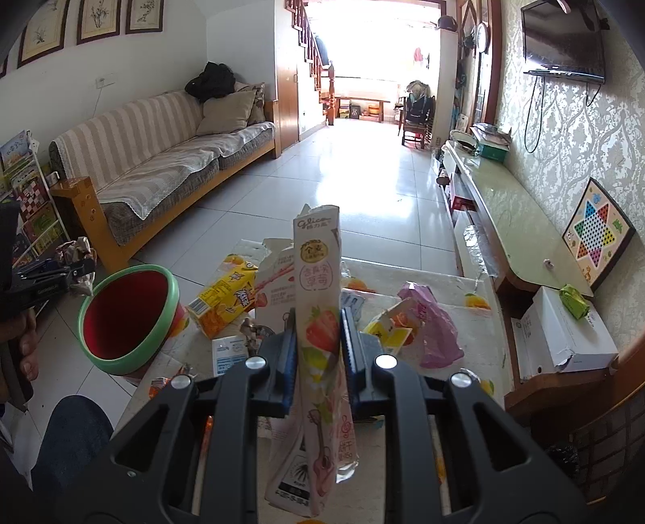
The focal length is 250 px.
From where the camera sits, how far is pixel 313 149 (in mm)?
2515

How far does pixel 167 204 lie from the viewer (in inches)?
43.51

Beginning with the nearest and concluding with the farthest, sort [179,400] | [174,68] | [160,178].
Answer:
[179,400] → [160,178] → [174,68]

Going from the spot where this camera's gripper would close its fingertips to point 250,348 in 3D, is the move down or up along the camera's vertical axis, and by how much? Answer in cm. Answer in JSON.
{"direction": "down", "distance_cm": 8.4}

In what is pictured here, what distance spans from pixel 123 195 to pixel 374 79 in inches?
166.57

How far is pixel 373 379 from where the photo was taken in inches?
2.73

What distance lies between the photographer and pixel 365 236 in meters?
1.303

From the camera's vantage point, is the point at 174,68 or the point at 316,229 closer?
the point at 316,229

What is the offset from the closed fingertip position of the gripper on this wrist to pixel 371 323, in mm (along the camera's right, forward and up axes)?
(71, 207, -63)

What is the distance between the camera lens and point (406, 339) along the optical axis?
0.346 m

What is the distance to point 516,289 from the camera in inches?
22.70

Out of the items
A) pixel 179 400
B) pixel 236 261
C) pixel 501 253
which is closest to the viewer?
pixel 179 400

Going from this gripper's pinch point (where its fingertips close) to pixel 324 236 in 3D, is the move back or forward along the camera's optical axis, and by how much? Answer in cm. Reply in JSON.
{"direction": "back", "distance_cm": 2.0}

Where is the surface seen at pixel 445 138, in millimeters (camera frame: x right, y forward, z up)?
(1544, 2564, 1424)

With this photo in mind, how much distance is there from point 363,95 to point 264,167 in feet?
10.034

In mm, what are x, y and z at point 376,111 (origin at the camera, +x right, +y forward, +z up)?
(1055, 4094, 2679)

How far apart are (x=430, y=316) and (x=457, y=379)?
0.301 m

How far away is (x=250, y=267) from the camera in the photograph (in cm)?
38.7

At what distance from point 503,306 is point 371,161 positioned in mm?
1956

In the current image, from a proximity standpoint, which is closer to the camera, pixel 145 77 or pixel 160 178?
pixel 160 178

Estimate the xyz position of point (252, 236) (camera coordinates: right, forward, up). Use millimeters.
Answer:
(-364, 1297, 90)

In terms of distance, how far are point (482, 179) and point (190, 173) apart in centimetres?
154.1

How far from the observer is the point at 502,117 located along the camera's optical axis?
1239 millimetres

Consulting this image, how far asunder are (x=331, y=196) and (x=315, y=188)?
18.1cm

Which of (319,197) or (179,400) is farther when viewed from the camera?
(319,197)

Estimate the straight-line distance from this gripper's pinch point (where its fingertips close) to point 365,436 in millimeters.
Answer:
221

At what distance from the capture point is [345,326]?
3.81 inches
